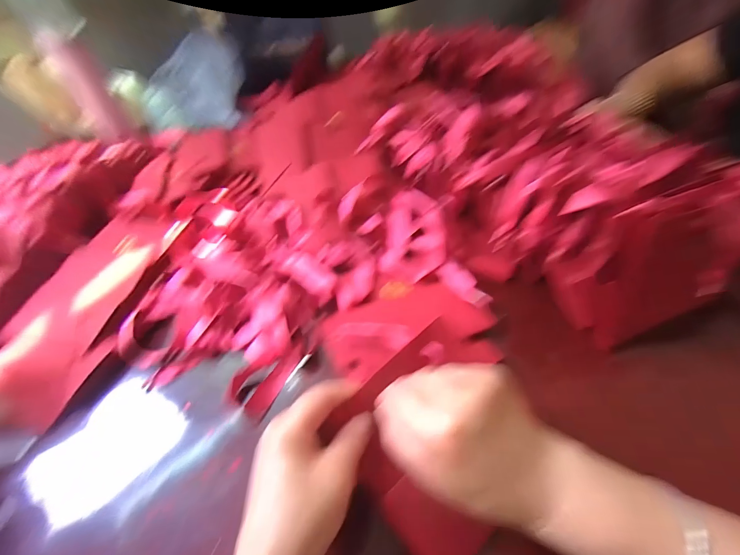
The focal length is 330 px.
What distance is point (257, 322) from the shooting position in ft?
1.195

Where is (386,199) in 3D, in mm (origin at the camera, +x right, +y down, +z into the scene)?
(22, -106, 453)

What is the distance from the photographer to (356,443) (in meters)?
0.220

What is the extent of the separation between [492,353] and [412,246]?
0.163 metres

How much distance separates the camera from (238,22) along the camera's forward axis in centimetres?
83.4

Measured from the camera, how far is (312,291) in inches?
14.54

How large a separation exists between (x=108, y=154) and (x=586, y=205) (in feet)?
2.571

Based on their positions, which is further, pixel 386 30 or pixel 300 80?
pixel 386 30

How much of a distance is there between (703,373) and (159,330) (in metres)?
0.573

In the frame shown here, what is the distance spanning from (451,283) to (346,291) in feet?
0.384

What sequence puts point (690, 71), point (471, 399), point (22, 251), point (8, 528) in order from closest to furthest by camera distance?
point (471, 399) → point (8, 528) → point (22, 251) → point (690, 71)

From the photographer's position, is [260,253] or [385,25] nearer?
[260,253]

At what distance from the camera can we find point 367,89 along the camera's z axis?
25.54 inches

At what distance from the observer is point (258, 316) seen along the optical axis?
364 mm

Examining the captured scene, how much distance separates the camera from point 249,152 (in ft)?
1.759

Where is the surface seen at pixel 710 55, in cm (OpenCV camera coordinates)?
(61.6, -40.0, 60.1)

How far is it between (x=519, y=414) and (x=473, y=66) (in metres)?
0.768

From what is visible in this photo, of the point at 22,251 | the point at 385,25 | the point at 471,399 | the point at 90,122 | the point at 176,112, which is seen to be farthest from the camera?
the point at 385,25

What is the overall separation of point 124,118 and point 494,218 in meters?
0.860

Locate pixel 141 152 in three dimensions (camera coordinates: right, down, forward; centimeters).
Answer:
(-46.9, -25.6, 68.5)

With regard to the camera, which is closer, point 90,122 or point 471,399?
point 471,399

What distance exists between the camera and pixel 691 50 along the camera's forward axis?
61.8cm

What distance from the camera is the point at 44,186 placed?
1.741 ft
